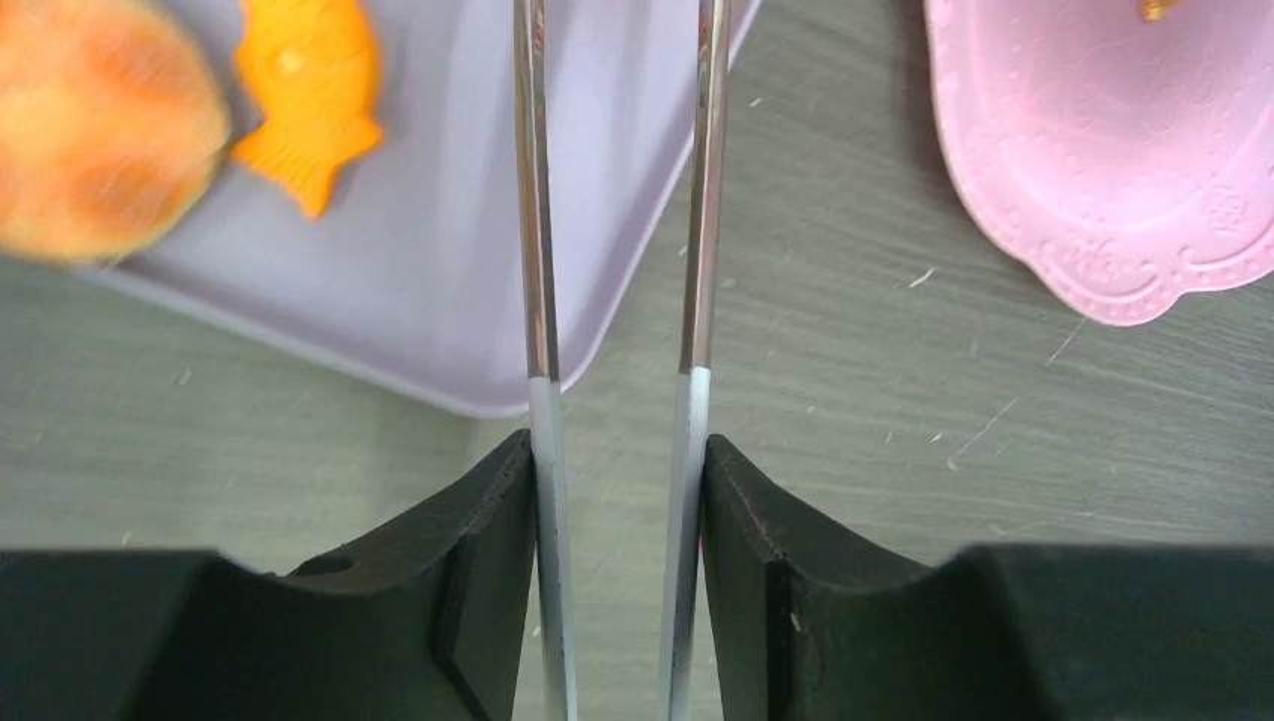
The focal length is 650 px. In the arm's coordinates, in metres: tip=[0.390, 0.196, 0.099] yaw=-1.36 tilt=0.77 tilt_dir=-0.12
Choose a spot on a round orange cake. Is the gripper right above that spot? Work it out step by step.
Round orange cake: pixel (113, 105)
Going straight down, the gripper lands at: (548, 384)
Gap right in the picture ≈ -0.106 m
Gap up in the picture ≈ 0.077 m
Picture right, in the arm's axes = (cos(yaw), sin(yaw)) = (cos(-1.36), sin(-1.36)) = (0.209, -0.978)
Picture up, in the arm's axes = (-sin(yaw), cos(yaw)) = (0.978, 0.209)
Move = gap right · picture right + gap up · picture up = -0.106 · (0.209, -0.978) + 0.077 · (0.978, 0.209) = (0.053, 0.120) m
Target = tip + move = (0.390, 0.196) + (0.053, 0.120) = (0.443, 0.316) m
Length of the move = √(0.053² + 0.120²) = 0.131 m
Lined up (within 0.02 m)? 0.131 ≥ 0.02, so no
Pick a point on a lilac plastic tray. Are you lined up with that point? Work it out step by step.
Lilac plastic tray: pixel (377, 292)
Going straight down, the gripper lands at: (548, 384)
Gap right in the picture ≈ -0.054 m
Gap up in the picture ≈ 0.032 m
Picture right, in the arm's axes = (cos(yaw), sin(yaw)) = (cos(-1.36), sin(-1.36)) = (0.209, -0.978)
Picture up, in the arm's axes = (-sin(yaw), cos(yaw)) = (0.978, 0.209)
Move = gap right · picture right + gap up · picture up = -0.054 · (0.209, -0.978) + 0.032 · (0.978, 0.209) = (0.020, 0.059) m
Target = tip + move = (0.390, 0.196) + (0.020, 0.059) = (0.410, 0.255) m
Length of the move = √(0.020² + 0.059²) = 0.062 m
Lined up (within 0.02 m)? 0.062 ≥ 0.02, so no
